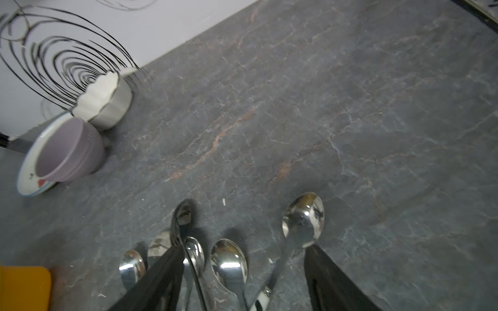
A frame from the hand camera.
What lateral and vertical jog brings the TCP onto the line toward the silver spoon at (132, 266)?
Getting the TCP in line with the silver spoon at (132, 266) takes 146 millimeters left and 134 millimeters down.
